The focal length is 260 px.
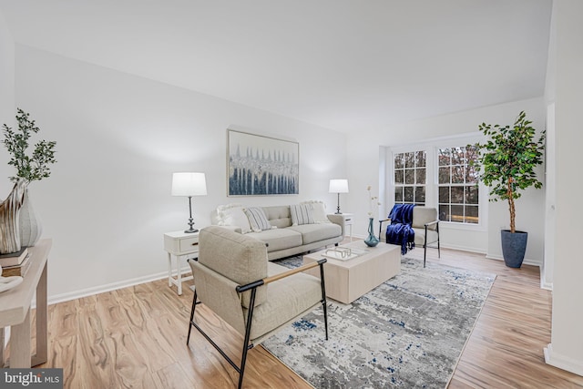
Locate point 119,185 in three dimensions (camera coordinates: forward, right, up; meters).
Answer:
(2.99, -1.99, 0.11)

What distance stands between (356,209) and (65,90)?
530 cm

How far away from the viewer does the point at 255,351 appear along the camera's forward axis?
1845 mm

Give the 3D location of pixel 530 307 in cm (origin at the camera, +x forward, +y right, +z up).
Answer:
(249, 231, -109)

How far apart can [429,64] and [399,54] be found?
46 centimetres

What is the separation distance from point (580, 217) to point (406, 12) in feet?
6.06

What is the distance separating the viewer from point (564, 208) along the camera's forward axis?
166cm

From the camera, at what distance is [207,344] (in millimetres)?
1923

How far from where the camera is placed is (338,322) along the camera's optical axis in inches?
87.3

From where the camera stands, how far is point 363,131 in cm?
590

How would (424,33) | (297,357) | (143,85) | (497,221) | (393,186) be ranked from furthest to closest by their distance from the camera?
(393,186)
(497,221)
(143,85)
(424,33)
(297,357)

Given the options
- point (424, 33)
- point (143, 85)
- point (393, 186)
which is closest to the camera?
point (424, 33)

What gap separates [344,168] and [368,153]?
2.15ft

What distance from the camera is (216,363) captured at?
172 cm

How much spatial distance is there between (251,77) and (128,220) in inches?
89.4

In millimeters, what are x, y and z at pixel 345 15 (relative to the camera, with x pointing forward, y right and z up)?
(2061, 433, 1426)

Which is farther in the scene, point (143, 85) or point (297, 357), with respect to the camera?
point (143, 85)

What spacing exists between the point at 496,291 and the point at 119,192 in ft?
14.5

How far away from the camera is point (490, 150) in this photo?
422 centimetres

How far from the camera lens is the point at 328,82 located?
131 inches

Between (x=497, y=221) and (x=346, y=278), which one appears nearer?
(x=346, y=278)

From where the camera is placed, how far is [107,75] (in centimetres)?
289

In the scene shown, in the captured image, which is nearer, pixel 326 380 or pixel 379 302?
pixel 326 380
